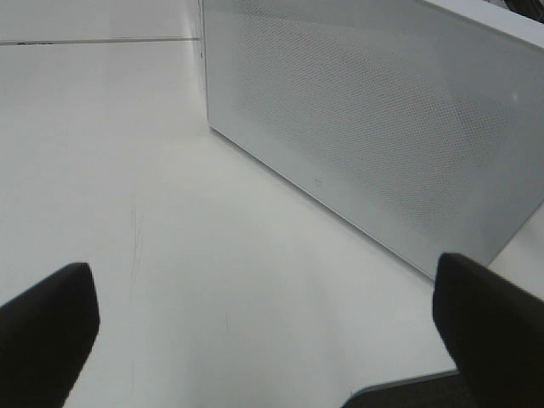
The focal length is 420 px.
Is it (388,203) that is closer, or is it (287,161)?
(388,203)

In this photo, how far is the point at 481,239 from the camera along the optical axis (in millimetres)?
337

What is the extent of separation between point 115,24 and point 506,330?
0.770 metres

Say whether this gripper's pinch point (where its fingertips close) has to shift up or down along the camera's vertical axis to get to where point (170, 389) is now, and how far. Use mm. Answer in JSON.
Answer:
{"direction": "down", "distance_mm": 132}

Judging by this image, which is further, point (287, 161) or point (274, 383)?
point (287, 161)

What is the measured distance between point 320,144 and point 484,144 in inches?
6.09

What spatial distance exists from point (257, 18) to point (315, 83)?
0.082 m

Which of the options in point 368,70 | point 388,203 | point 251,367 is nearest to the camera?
point 368,70

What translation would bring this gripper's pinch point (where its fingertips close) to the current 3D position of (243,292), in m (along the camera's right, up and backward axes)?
(-0.026, -0.070, -0.278)

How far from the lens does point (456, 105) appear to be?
29.1 cm

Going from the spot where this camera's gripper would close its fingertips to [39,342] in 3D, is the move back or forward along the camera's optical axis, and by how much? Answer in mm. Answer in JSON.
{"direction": "back", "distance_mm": 28}

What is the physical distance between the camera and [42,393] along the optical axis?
0.093 metres

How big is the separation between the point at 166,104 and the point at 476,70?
0.422 metres

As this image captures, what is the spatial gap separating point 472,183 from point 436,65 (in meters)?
0.093

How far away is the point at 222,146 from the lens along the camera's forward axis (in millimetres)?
534

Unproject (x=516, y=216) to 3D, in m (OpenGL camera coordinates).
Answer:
(0.176, -0.022, -0.303)

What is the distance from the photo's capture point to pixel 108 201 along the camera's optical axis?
1.523 feet

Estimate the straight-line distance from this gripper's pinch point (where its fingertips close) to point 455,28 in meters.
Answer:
0.225

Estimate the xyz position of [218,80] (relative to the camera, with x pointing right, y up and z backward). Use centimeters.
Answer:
(-5.9, 11.9, -47.5)

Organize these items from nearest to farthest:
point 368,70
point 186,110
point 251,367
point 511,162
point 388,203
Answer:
point 511,162 → point 368,70 → point 251,367 → point 388,203 → point 186,110

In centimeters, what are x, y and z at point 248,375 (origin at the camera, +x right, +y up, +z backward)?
(-1.8, -15.7, -35.0)

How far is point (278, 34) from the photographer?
372mm

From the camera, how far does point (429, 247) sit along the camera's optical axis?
1.274 ft

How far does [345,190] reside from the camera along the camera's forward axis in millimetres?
428

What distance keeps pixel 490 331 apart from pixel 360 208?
33.4 centimetres

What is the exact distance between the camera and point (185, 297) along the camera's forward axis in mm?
393

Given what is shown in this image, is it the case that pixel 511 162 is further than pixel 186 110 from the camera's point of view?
No
